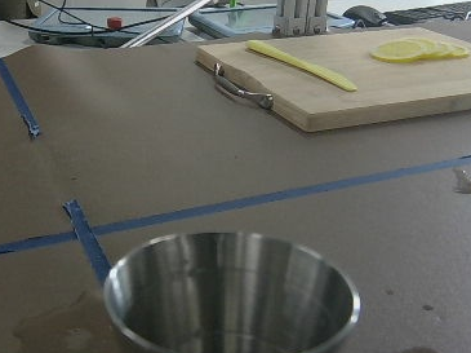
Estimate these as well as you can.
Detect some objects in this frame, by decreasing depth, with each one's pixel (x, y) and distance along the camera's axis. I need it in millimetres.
1. black computer mouse: [368, 16], 1344 mm
2. yellow knife: [261, 47], 661 mm

